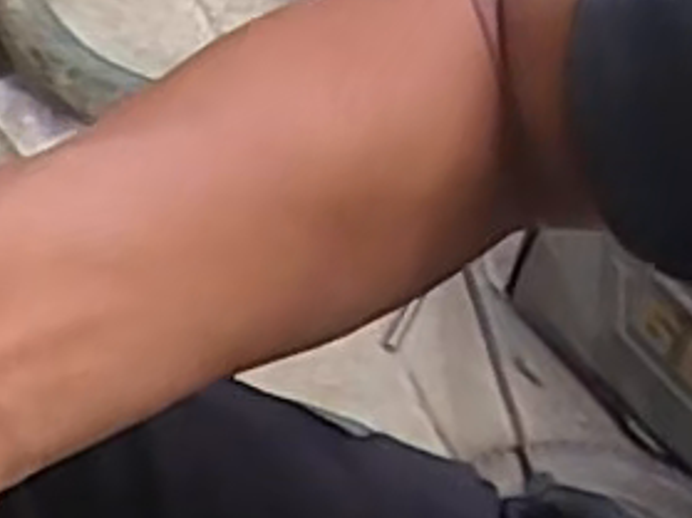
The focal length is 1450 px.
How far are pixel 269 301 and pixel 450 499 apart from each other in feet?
0.694

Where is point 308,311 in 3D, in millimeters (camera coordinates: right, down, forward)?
(-10, 14, 405)

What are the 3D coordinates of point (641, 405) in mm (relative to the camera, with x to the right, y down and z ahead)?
(210, 104, 1076)

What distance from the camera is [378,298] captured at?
425 mm

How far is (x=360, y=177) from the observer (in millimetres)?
400

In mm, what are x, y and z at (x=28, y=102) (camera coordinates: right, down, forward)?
(-273, -134, 1227)

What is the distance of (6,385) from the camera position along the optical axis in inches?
12.59

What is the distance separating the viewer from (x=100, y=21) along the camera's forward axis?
1.276 m

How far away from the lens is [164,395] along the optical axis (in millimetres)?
365

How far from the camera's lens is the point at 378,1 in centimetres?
44.2

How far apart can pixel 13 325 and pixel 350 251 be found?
0.114 m

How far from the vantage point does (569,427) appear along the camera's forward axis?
108.8cm

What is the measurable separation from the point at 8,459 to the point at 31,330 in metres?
0.030

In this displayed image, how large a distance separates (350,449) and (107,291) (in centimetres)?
24.5

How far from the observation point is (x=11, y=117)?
4.043 ft

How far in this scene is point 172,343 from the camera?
0.362 m

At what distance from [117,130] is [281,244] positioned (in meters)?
0.053
